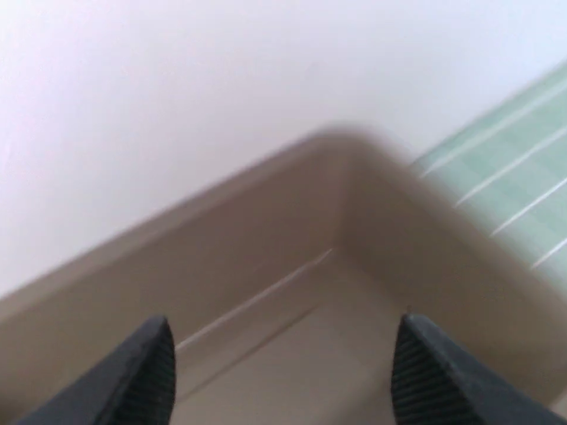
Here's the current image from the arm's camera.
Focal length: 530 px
Operator: is point <184, 38> nearer to camera compared to point <1, 74>
Options: Yes | No
Robot: No
Operator: Between point <327, 171> and point <505, 41>, which is further from where the shot was taken?
Options: point <505, 41> | point <327, 171>
Robot: point <505, 41>
